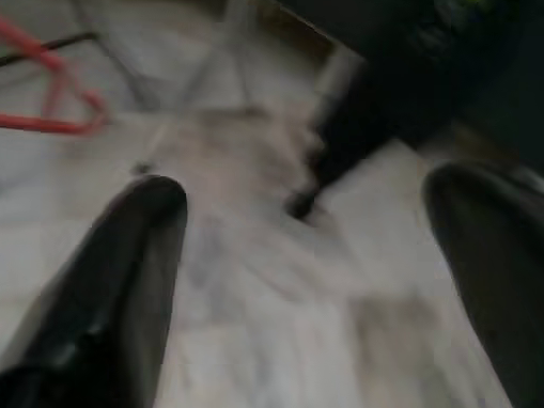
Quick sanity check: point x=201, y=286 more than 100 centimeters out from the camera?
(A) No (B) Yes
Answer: (A) No
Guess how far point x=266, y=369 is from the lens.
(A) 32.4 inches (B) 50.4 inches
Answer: (A) 32.4 inches
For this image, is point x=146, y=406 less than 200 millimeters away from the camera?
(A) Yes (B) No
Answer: (A) Yes
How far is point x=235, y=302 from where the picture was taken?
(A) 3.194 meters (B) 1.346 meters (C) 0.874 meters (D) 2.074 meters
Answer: (C) 0.874 meters
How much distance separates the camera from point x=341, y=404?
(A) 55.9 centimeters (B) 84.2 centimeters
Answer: (B) 84.2 centimeters
